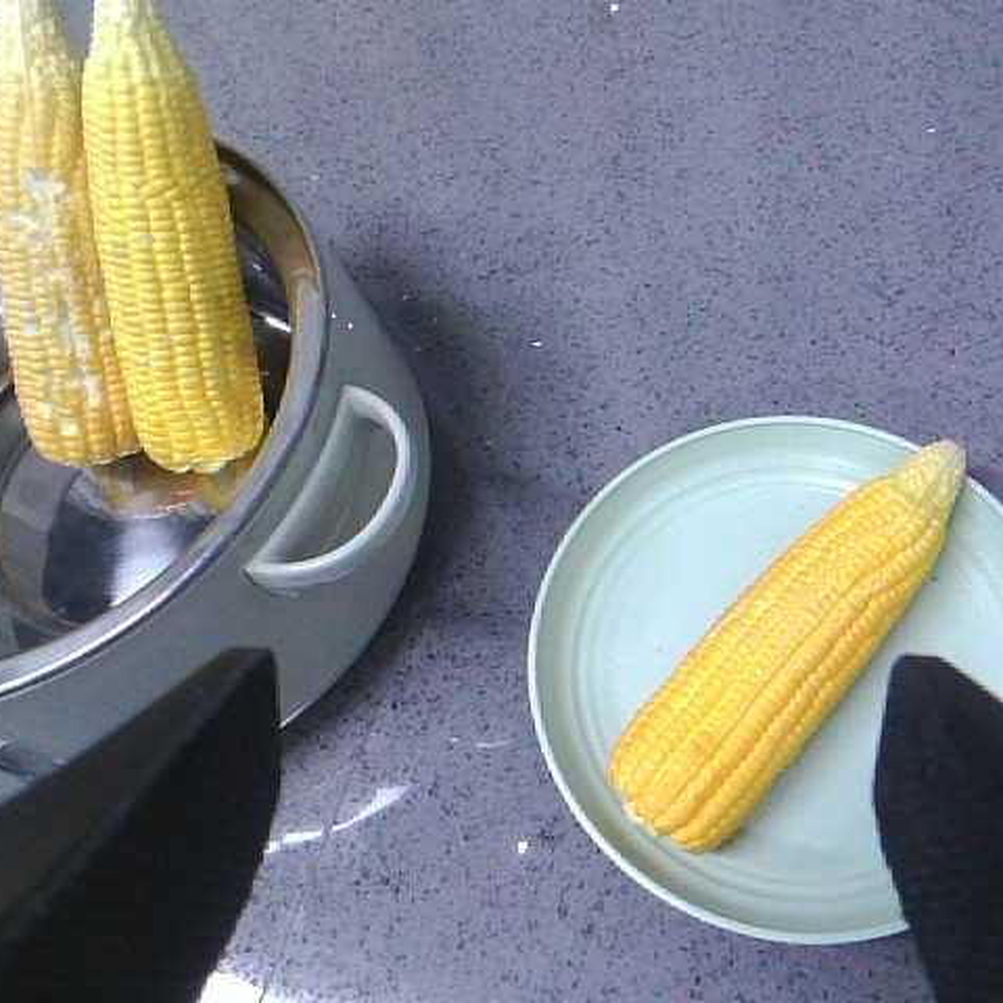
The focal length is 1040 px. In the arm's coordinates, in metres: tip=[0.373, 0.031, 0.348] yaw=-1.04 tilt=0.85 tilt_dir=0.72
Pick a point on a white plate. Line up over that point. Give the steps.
White plate: pixel (686, 527)
Where the gripper would land: (730, 901)
Offset right in the picture ~ -0.011 m
Offset up in the picture ~ 0.142 m
Picture right, in the arm's axes = (cos(yaw), sin(yaw)) = (cos(-1.04), sin(-1.04)) = (0.506, -0.862)
Picture up, in the arm's axes = (-sin(yaw), cos(yaw)) = (0.862, 0.506)
Move = offset right * picture right + offset up * picture up = -0.011 * (0.506, -0.862) + 0.142 * (0.862, 0.506) = (0.117, 0.081) m
New position = tip + move = (0.373, 0.031) + (0.117, 0.081) = (0.490, 0.112) m
Distance to move = sqrt(0.117**2 + 0.081**2) = 0.142 m
Lined up to begin with (within 0.02 m)? 0.142 >= 0.02, so no
